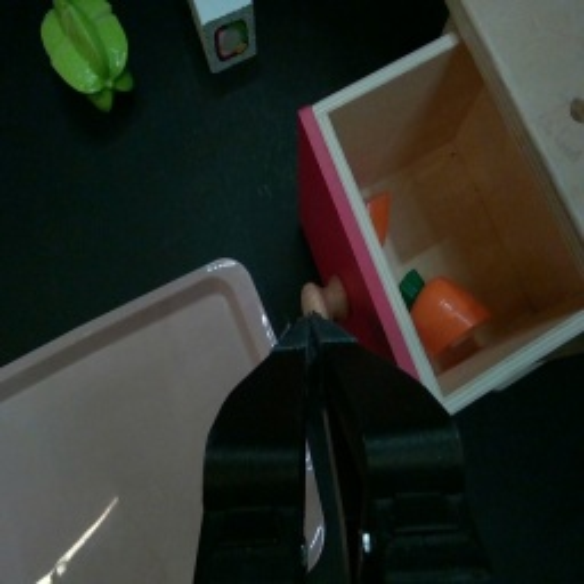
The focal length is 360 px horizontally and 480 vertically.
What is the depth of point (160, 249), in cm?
22.6
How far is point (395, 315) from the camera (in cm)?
13.5
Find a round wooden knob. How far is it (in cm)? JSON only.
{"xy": [331, 302], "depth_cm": 17.3}
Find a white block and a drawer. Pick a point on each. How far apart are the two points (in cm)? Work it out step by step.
White block: pixel (226, 28), depth ≈ 23.2 cm
Drawer: pixel (475, 201), depth ≈ 23.2 cm
Gap across the image ≈ 18.3 cm
Depth gap = 23.2 - 23.2 = 0.0 cm
Total distance = √(gap across the image² + depth gap²) = √(18.3² + 0.0²) = 18.3 cm
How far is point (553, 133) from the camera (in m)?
0.135
